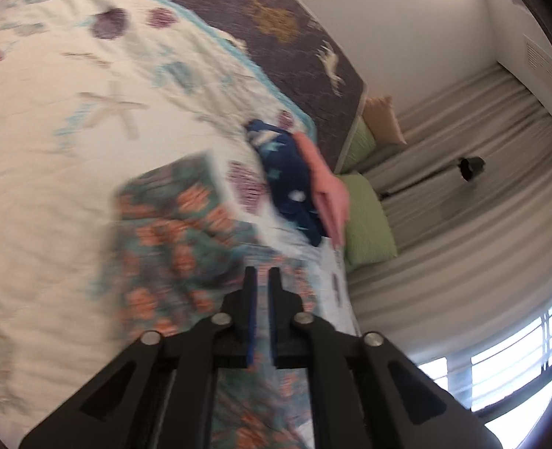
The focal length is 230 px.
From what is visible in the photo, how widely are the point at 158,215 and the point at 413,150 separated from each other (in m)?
1.57

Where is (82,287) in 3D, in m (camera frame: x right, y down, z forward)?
(-0.149, 0.051, 0.123)

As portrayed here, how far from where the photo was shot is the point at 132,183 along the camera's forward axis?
19.8cm

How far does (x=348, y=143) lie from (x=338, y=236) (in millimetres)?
845

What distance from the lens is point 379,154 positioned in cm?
140.7

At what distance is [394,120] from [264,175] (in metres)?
1.14

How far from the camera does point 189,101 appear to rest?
1.473 feet

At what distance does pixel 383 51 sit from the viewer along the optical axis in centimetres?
92.9

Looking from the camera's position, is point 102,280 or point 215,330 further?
point 102,280

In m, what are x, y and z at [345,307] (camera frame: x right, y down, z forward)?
(0.233, 0.275, 0.691)

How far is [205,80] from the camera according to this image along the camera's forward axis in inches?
18.98

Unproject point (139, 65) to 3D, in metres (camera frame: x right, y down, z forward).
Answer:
(-0.293, -0.347, 0.335)

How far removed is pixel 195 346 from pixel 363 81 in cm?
144.2

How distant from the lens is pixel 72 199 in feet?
0.45

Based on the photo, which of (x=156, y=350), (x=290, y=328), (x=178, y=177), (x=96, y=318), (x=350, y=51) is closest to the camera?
(x=156, y=350)

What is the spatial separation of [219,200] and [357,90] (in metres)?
1.17

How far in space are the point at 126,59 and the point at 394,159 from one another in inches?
60.65

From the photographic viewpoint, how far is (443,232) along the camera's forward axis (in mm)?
1043

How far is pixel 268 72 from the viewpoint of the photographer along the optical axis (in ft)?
2.27

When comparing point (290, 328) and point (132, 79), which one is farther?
point (132, 79)

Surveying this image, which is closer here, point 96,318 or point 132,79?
point 96,318

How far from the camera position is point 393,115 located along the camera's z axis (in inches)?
43.96

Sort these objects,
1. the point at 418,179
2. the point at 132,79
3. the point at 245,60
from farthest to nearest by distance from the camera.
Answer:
the point at 418,179, the point at 245,60, the point at 132,79
